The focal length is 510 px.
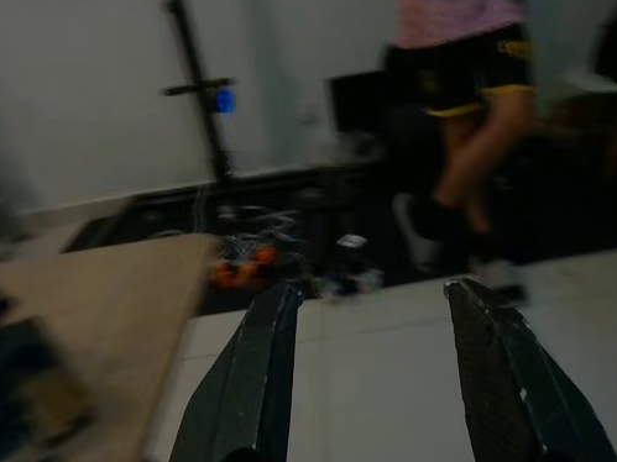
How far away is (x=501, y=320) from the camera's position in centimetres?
8.5

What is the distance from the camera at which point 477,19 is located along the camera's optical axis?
3.984 feet

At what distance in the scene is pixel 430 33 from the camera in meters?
1.260

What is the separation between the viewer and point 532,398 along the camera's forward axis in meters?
0.069

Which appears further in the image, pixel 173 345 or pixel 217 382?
pixel 173 345

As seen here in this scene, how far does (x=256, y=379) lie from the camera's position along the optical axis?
0.074m

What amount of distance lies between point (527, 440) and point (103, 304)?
36.4 cm

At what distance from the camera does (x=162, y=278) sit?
39.7 cm

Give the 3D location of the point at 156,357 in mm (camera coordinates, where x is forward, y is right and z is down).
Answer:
(315, -93, 78)

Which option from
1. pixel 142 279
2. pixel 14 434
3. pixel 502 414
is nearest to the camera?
pixel 502 414

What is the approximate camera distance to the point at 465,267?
1455 mm

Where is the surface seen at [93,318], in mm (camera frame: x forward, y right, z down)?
(369, -153, 62)

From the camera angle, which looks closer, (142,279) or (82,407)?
(82,407)

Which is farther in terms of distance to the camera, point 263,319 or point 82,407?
point 82,407

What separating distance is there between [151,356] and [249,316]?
0.252 m

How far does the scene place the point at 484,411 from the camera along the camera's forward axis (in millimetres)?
83

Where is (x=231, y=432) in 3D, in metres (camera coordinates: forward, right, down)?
(0.067, -0.010, 0.027)

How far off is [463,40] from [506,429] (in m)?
1.316

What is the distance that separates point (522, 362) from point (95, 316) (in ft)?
1.151

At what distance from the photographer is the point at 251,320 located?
8.7 centimetres

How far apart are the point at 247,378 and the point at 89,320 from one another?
12.97 inches

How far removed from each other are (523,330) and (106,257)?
16.41 inches

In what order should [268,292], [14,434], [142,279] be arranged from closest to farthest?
1. [268,292]
2. [14,434]
3. [142,279]
